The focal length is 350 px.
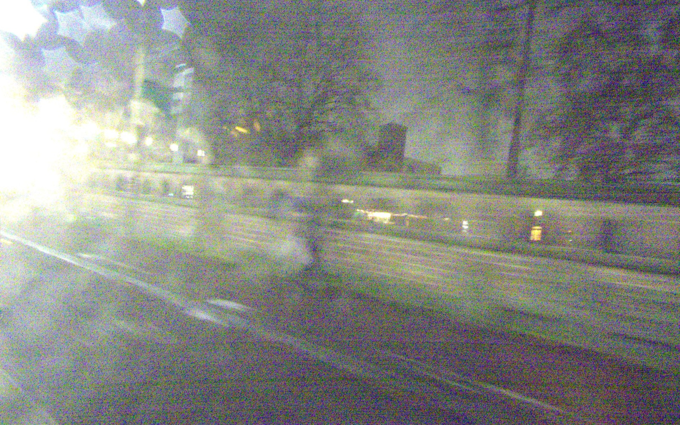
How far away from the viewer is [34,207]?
58.0ft

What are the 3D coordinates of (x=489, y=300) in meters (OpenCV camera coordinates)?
(2.28, 1.17, 5.40)

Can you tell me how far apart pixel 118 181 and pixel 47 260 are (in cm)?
498

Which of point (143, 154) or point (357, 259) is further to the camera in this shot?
point (143, 154)

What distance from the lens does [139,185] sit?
1091cm

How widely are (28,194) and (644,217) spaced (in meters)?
24.6

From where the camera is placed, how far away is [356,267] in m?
6.75

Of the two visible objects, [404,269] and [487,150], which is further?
[404,269]

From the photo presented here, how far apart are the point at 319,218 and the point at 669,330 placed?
5.16 meters

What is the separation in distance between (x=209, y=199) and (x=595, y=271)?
8258mm

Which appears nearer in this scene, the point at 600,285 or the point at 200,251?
the point at 600,285

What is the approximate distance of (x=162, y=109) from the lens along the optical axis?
1037cm

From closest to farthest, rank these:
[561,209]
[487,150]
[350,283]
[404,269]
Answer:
[561,209] < [487,150] < [404,269] < [350,283]

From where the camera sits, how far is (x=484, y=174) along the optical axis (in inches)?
222

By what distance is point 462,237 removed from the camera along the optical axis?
5801 mm

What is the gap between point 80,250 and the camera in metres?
8.23

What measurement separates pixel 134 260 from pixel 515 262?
769 centimetres

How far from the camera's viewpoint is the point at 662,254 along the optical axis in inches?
179

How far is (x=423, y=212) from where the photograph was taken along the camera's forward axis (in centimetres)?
630

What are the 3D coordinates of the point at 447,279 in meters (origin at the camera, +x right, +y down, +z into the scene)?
(1.77, 0.92, 5.83)

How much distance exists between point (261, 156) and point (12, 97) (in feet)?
93.5

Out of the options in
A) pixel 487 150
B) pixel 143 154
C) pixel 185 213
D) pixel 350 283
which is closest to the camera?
pixel 487 150

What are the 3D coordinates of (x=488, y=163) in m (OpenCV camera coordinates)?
(2.36, -0.91, 5.59)
